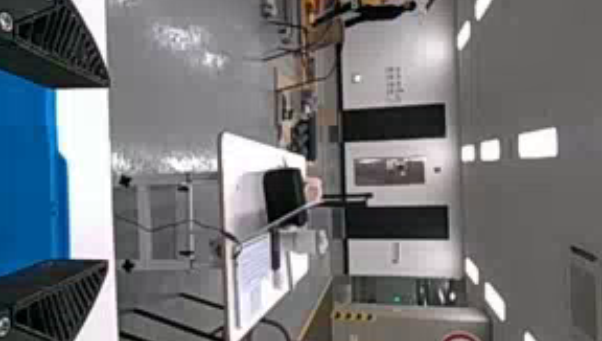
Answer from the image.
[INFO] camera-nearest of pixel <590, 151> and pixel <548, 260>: Pixel <590, 151>.
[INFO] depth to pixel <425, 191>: 8.30 metres.
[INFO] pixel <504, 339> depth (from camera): 6.59 metres.
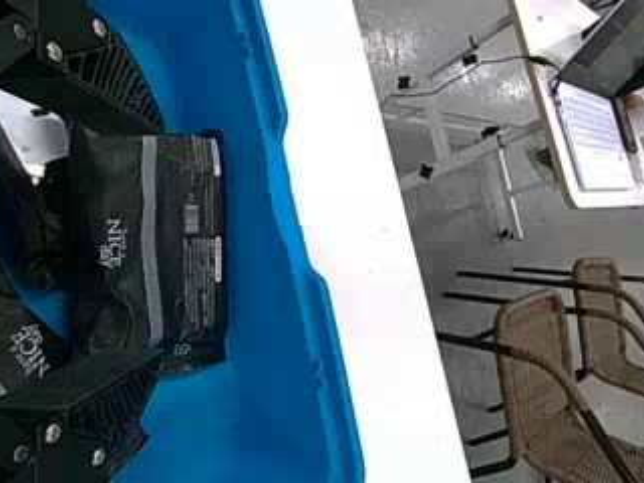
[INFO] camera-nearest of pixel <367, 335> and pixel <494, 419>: Pixel <367, 335>.
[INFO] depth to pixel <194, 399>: 0.24 metres.
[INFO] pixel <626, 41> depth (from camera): 0.93 metres.
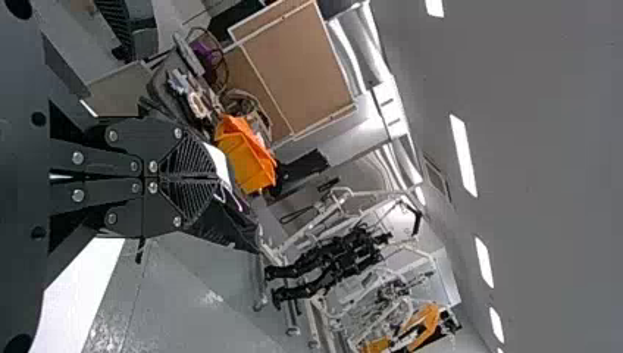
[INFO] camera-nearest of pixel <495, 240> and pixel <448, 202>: Pixel <495, 240>.
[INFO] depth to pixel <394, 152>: 5.27 metres.
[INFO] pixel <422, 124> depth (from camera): 4.63 metres.
